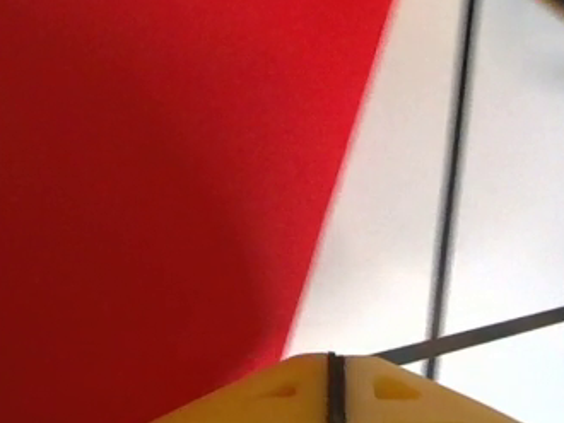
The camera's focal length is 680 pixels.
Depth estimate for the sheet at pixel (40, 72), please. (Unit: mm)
86 millimetres
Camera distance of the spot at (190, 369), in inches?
4 inches
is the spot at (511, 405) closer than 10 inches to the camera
yes
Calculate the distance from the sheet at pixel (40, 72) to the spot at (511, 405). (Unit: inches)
5 inches
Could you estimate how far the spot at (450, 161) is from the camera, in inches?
5 inches
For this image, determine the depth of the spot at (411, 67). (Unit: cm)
12 centimetres
